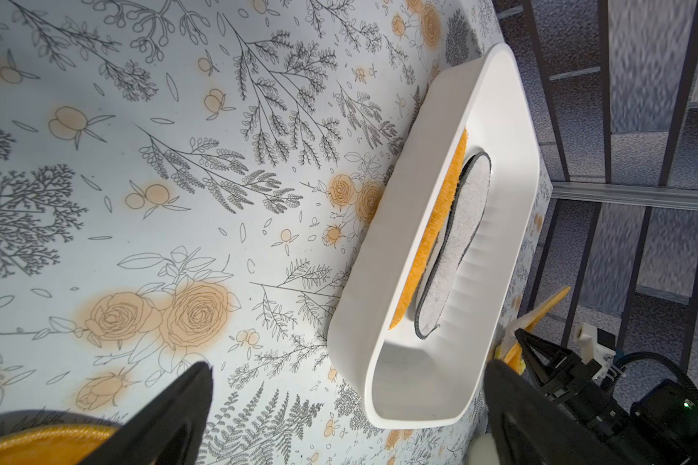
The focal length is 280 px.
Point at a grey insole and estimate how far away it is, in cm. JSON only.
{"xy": [466, 213], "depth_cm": 38.0}
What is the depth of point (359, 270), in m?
0.253
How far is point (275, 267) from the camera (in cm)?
21.8
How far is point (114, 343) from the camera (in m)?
0.156
